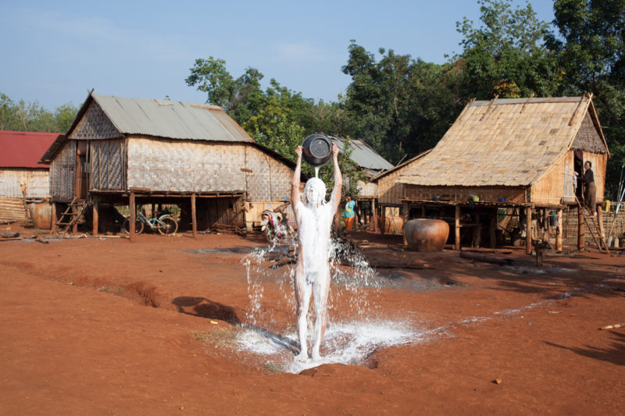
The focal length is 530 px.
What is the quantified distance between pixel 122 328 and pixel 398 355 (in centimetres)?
360

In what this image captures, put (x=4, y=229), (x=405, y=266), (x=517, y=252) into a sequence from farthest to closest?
(x=4, y=229) → (x=517, y=252) → (x=405, y=266)

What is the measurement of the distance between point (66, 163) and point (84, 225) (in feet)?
10.0

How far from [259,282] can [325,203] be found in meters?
5.48

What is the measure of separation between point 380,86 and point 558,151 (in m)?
21.6

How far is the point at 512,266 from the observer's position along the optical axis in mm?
14031

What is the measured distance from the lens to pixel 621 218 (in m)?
23.7

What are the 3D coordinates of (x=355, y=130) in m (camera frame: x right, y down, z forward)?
(3.09, -5.52, 37.50)

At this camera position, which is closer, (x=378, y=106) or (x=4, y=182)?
(x=4, y=182)

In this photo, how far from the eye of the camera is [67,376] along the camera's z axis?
474 centimetres

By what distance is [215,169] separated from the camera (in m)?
23.8

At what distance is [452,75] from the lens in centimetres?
3469

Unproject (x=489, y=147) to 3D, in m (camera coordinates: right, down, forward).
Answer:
(6.85, -2.36, 20.33)

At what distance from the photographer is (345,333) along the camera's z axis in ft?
24.7

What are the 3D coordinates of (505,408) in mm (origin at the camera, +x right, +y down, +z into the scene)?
(1741, 1815, 4750)

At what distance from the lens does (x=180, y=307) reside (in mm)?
9359

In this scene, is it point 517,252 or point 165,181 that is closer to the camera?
point 517,252

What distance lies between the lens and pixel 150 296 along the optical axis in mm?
10219

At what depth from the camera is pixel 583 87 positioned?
2639cm

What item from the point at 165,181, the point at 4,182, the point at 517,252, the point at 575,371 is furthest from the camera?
the point at 4,182

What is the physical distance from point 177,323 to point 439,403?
4244 millimetres

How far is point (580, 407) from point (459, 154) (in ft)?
54.7

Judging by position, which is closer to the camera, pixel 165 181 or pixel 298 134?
pixel 165 181
